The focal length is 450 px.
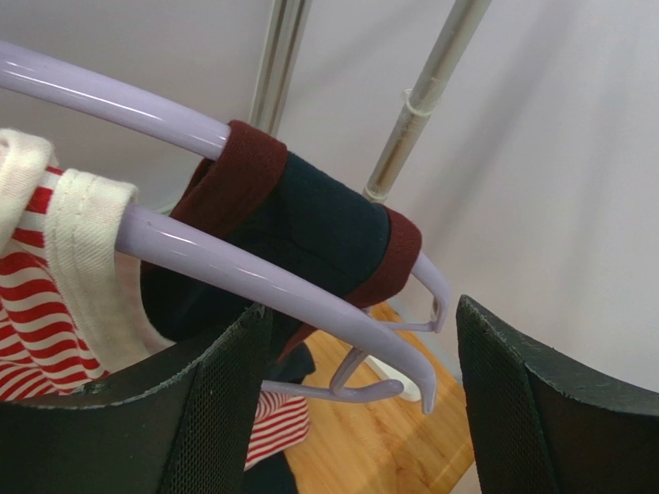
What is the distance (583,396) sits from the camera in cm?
6.8

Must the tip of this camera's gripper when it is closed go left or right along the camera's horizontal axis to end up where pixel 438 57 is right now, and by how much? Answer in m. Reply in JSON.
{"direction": "right", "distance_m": 0.063}

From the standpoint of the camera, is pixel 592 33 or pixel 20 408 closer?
pixel 20 408

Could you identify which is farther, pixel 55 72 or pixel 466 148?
pixel 466 148

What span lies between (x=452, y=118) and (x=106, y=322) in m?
0.42

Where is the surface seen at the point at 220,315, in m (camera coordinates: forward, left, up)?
(0.150, 0.035, -0.023)

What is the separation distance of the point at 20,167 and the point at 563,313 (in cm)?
49.8

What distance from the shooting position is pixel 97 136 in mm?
547

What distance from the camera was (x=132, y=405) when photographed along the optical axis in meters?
0.07

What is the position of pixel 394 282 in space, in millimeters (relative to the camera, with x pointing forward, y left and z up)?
(159, -24, -13)

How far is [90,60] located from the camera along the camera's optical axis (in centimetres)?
49.0

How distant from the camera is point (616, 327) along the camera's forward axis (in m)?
0.43

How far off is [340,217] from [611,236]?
35.9cm

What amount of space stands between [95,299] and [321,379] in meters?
0.50

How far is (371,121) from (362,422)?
37.7 cm

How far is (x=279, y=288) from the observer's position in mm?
111

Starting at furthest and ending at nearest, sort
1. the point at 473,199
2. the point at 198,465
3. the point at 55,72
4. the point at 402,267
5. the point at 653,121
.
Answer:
the point at 473,199, the point at 653,121, the point at 402,267, the point at 55,72, the point at 198,465

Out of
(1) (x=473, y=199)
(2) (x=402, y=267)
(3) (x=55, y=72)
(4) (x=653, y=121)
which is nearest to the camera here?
(3) (x=55, y=72)

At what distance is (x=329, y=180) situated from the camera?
146 mm

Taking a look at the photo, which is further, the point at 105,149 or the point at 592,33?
the point at 105,149

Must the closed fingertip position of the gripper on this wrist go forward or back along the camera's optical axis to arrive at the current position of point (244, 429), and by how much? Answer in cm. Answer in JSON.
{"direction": "back", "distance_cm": 3.0}

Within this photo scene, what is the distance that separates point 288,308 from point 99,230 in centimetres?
4.5

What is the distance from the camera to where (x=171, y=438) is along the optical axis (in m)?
0.08

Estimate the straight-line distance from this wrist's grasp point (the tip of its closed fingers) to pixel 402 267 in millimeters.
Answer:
22

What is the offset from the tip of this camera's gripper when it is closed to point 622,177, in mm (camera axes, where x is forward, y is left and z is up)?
(217, -242, 81)

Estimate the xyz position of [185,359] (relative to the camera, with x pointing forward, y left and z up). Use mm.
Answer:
(93, 29, -23)

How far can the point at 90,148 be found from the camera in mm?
555
